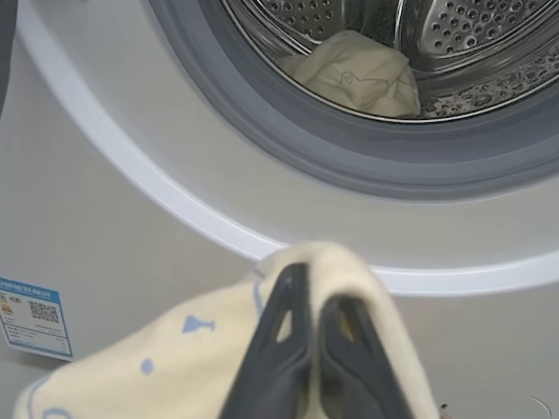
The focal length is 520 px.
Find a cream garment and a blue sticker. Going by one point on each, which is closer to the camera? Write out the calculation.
Cream garment: at (355, 73), depth ≈ 53.5 cm
Blue sticker: at (27, 304), depth ≈ 45.8 cm
Depths: 45.8 < 53.5
Closer: blue sticker
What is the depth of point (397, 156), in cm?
35.0
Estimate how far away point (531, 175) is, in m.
0.335
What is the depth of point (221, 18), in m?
0.318
